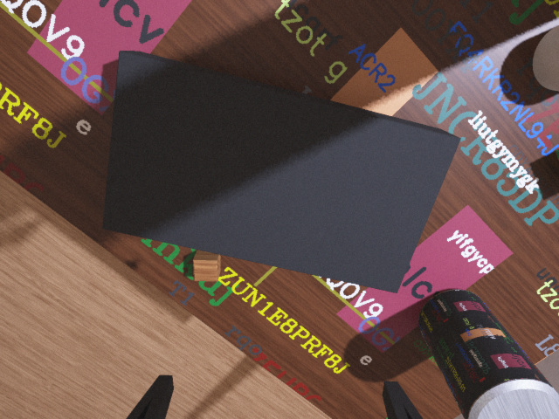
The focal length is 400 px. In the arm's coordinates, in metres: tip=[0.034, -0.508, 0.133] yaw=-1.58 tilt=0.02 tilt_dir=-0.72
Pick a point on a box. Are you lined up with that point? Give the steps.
Box: at (269, 173)
Spot straight below the gripper: (279, 191)
Error right in the image ≈ -0.008 m
Error up in the image ≈ 0.014 m
Image right, in the arm's axes = (cos(yaw), sin(yaw)) = (cos(-1.58), sin(-1.58)) = (-0.009, -1.000)
Image up, in the arm's axes = (-sin(yaw), cos(yaw)) = (1.000, -0.009)
Move = error right × image right + error up × image up = -0.008 × (-0.009, -1.000) + 0.014 × (1.000, -0.009) = (0.014, 0.008) m
New position = tip + move = (0.034, -0.508) + (0.014, 0.008) = (0.048, -0.500) m
Distance to move = √(0.014² + 0.008²) = 0.016 m
Lined up (within 0.02 m)? 0.016 < 0.02, so yes
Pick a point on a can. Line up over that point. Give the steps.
Can: at (484, 360)
Spot straight below the gripper: (279, 191)
Error right in the image ≈ 0.155 m
Error up in the image ≈ -0.113 m
Image right, in the arm's axes = (cos(yaw), sin(yaw)) = (cos(-1.58), sin(-1.58)) = (-0.009, -1.000)
Image up, in the arm's axes = (-sin(yaw), cos(yaw)) = (1.000, -0.009)
Move = error right × image right + error up × image up = 0.155 × (-0.009, -1.000) + (-0.113) × (1.000, -0.009) = (-0.114, -0.154) m
New position = tip + move = (0.034, -0.508) + (-0.114, -0.154) = (-0.080, -0.662) m
Distance to move = √((-0.114)² + (-0.154)²) = 0.192 m
Lined up already (within 0.02 m)? 0.192 ≥ 0.02, so no
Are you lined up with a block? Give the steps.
Block: at (206, 266)
Spot straight below the gripper: (279, 191)
Error right in the image ≈ -0.063 m
Error up in the image ≈ -0.079 m
Image right, in the arm's axes = (cos(yaw), sin(yaw)) = (cos(-1.58), sin(-1.58)) = (-0.009, -1.000)
Image up, in the arm's axes = (-sin(yaw), cos(yaw)) = (1.000, -0.009)
Move = error right × image right + error up × image up = -0.063 × (-0.009, -1.000) + (-0.079) × (1.000, -0.009) = (-0.078, 0.064) m
New position = tip + move = (0.034, -0.508) + (-0.078, 0.064) = (-0.044, -0.444) m
Distance to move = √((-0.078)² + 0.064²) = 0.101 m
Lined up (within 0.02 m)? 0.101 ≥ 0.02, so no
